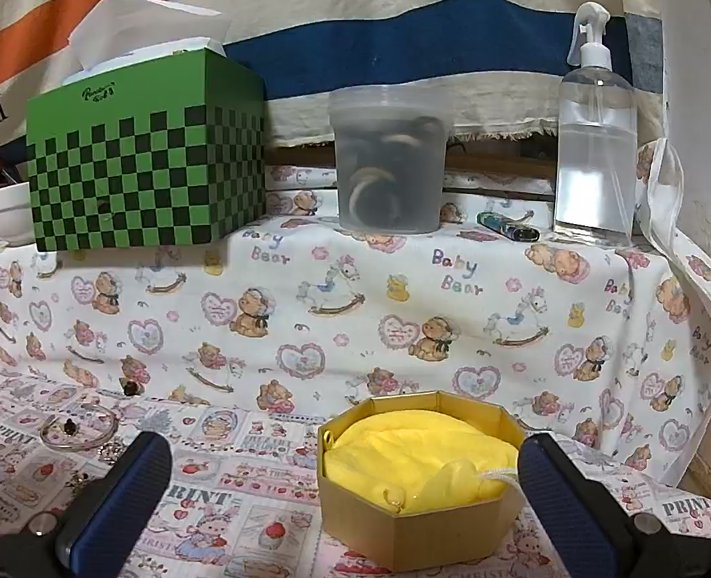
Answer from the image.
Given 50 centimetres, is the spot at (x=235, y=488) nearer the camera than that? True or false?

true

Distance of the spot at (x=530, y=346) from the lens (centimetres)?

26.9 centimetres

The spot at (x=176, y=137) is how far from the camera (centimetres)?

23.4 centimetres

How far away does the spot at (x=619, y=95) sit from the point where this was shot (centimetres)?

25.0 centimetres

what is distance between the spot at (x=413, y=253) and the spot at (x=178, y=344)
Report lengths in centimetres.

19.2 centimetres

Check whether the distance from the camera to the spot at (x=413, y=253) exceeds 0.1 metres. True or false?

true

